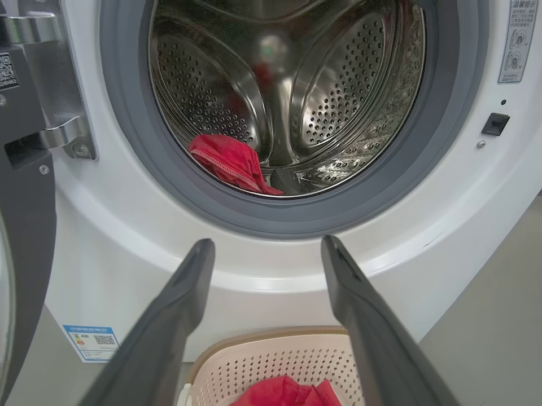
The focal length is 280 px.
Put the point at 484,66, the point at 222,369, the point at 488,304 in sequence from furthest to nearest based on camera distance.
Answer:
1. the point at 488,304
2. the point at 222,369
3. the point at 484,66

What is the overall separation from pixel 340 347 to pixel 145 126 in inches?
16.33

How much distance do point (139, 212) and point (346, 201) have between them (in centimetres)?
23.2

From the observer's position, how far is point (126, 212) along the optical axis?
288 millimetres

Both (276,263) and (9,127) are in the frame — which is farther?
(276,263)

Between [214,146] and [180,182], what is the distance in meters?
0.10

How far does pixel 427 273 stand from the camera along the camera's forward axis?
0.37 meters

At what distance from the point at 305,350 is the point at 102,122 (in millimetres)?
413

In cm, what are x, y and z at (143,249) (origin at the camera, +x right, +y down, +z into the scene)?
(-14.0, 5.1, 30.6)

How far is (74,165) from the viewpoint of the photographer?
0.25 m

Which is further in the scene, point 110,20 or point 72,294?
point 72,294

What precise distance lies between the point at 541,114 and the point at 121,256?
44.6 cm

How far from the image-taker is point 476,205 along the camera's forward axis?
30.6 centimetres

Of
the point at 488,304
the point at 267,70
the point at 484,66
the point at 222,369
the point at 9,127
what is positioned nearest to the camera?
the point at 9,127

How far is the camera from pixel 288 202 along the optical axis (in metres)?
0.35

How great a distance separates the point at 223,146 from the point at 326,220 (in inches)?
6.19

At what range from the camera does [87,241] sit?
0.28 meters

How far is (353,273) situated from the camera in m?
0.08

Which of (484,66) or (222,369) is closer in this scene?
(484,66)

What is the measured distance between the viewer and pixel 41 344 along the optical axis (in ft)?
1.50

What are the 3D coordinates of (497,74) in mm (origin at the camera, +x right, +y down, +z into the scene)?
(204, -117, 236)

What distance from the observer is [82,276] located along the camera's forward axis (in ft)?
1.02

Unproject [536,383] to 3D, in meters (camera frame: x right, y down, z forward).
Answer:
(0.520, 0.356, 0.508)
